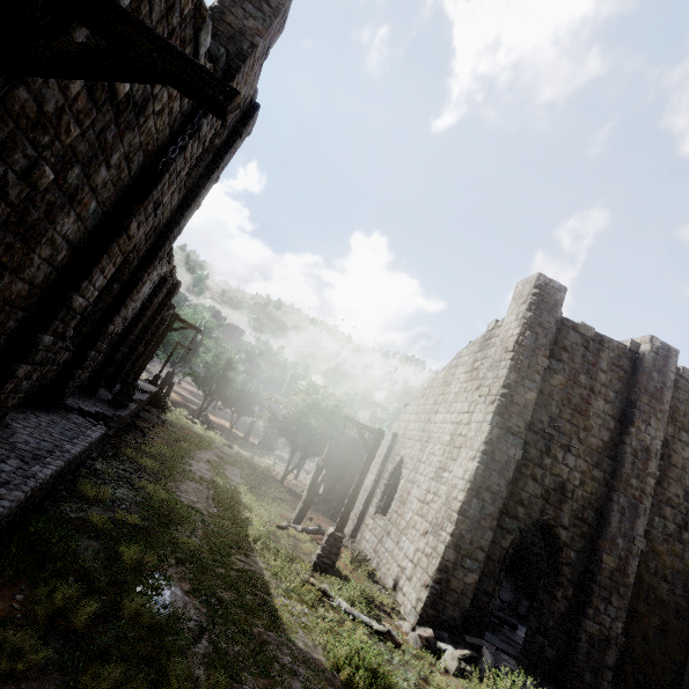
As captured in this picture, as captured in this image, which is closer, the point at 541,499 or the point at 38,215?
the point at 38,215

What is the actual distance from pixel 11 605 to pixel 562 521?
1389cm

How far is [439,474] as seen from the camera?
14.4 metres

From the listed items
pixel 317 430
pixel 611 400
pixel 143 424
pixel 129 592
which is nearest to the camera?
pixel 129 592

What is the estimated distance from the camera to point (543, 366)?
12.8 metres

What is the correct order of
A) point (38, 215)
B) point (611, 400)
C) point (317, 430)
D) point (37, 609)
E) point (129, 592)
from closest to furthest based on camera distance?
point (37, 609) < point (38, 215) < point (129, 592) < point (611, 400) < point (317, 430)

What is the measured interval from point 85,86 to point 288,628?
9356mm

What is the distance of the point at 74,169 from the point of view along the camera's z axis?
5775mm

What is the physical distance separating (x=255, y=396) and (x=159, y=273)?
3407cm

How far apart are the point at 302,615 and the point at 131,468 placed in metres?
8.60

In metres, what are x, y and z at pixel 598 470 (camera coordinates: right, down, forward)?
(8.84, 4.39, 12.84)

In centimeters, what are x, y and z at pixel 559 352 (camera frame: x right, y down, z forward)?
(794, 30, 1349)

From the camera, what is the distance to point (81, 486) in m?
9.11

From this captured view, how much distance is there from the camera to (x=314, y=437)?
2618cm

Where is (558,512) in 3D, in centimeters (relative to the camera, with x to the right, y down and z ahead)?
(714, 558, 1234)

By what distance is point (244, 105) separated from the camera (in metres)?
13.5

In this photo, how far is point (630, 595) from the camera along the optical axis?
11782mm

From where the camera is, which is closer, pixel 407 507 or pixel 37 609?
pixel 37 609

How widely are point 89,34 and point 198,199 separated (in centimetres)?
1009

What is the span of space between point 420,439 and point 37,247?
52.0 ft

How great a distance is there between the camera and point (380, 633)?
9.05 metres

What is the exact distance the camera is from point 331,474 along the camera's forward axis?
1287 inches

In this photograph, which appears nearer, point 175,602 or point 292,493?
point 175,602
